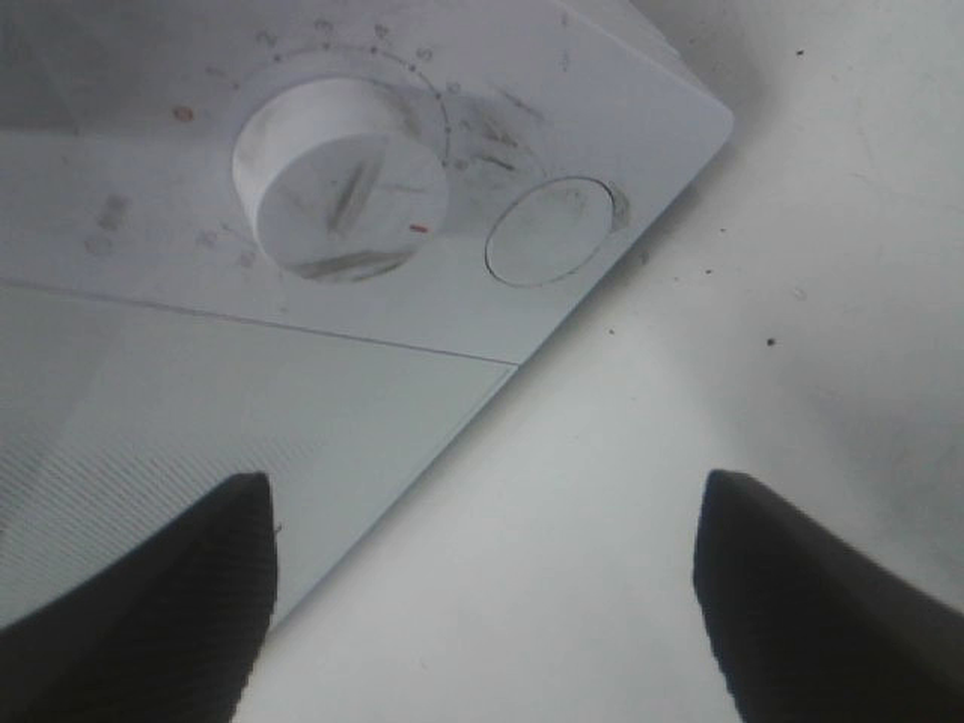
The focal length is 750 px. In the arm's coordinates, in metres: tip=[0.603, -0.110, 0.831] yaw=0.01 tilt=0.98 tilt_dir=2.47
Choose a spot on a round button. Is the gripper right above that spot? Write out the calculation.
Round button: at (553, 229)
Where the gripper would land: (751, 510)
Gap right in the image ≈ -0.022 m
Gap up in the image ≈ 0.064 m
Image right, in the arm's axes = (cos(yaw), sin(yaw)) = (cos(0.01), sin(0.01)) = (1.000, 0.010)
Image up, in the arm's axes = (-sin(yaw), cos(yaw)) = (-0.010, 1.000)
Move = gap right × image right + gap up × image up = -0.022 × (1.000, 0.010) + 0.064 × (-0.010, 1.000) = (-0.023, 0.064) m
Goal = tip + move = (0.603, -0.110) + (-0.023, 0.064) = (0.580, -0.046) m
Length of the move = √((-0.023)² + 0.064²) = 0.068 m
Lined up (within 0.02 m)? 0.068 ≥ 0.02, so no
